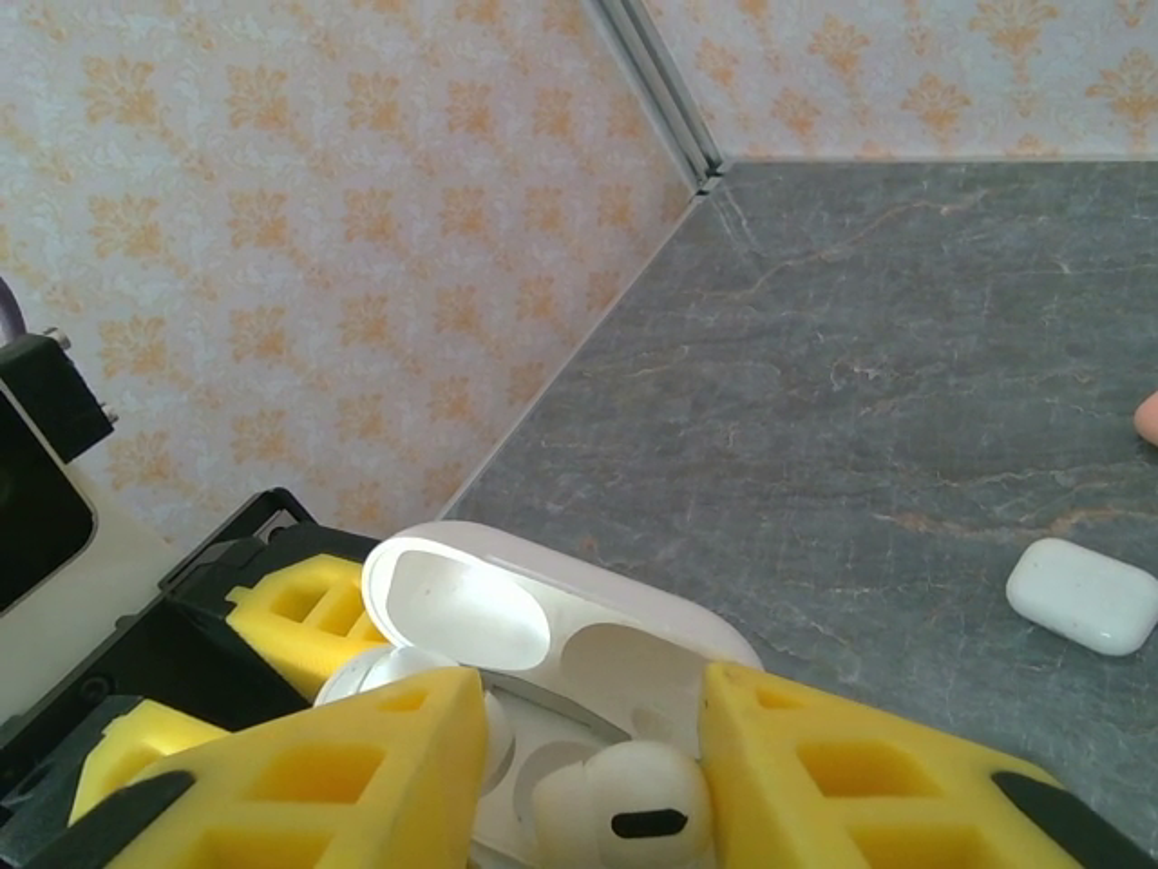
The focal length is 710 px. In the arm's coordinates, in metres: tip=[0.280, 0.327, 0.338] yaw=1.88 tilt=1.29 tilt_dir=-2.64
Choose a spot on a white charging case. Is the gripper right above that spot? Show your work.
White charging case: pixel (496, 601)
Where the gripper would land: (648, 734)
Gap right in the picture ≈ -0.015 m
Gap up in the picture ≈ 0.018 m
Picture right, in the arm's axes = (cos(yaw), sin(yaw)) = (cos(1.88), sin(1.88)) = (-0.304, 0.953)
Picture up, in the arm's axes = (-sin(yaw), cos(yaw)) = (-0.953, -0.304)
Move = gap right × picture right + gap up × picture up = -0.015 × (-0.304, 0.953) + 0.018 × (-0.953, -0.304) = (-0.013, -0.020) m
Target = tip + move = (0.280, 0.327) + (-0.013, -0.020) = (0.267, 0.307) m
Length of the move = √((-0.013)² + (-0.020)²) = 0.024 m
Lined up (within 0.02 m)? 0.024 ≥ 0.02, so no
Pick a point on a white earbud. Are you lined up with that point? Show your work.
White earbud: pixel (634, 806)
Where the gripper would land: (648, 734)
Gap right in the picture ≈ 0.007 m
Gap up in the picture ≈ -0.016 m
Picture right, in the arm's axes = (cos(yaw), sin(yaw)) = (cos(1.88), sin(1.88)) = (-0.304, 0.953)
Picture up, in the arm's axes = (-sin(yaw), cos(yaw)) = (-0.953, -0.304)
Move = gap right × picture right + gap up × picture up = 0.007 × (-0.304, 0.953) + (-0.016) × (-0.953, -0.304) = (0.013, 0.012) m
Target = tip + move = (0.280, 0.327) + (0.013, 0.012) = (0.293, 0.339) m
Length of the move = √(0.013² + 0.012²) = 0.018 m
Lined up (within 0.02 m)? 0.018 < 0.02, so yes
